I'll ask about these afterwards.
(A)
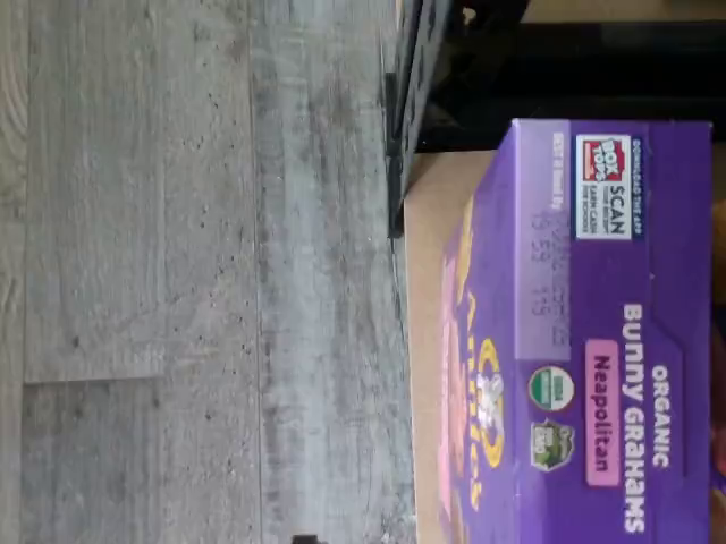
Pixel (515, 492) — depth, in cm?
15.6 centimetres

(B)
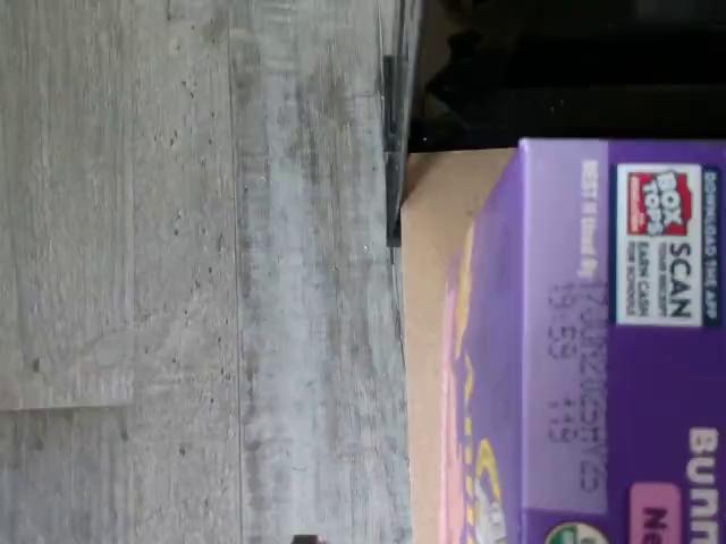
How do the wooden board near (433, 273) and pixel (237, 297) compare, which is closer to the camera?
The wooden board near (433, 273)

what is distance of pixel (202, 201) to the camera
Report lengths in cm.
38.5 centimetres

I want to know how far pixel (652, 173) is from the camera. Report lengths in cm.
10.6 centimetres

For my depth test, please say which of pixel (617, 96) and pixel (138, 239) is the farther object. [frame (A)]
Pixel (138, 239)

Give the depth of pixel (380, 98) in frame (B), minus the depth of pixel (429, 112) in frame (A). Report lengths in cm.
5.6 centimetres

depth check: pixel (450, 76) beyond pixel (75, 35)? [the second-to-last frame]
No

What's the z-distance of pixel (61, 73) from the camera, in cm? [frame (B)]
39.2 centimetres

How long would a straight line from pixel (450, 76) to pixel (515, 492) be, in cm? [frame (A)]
19.5 centimetres

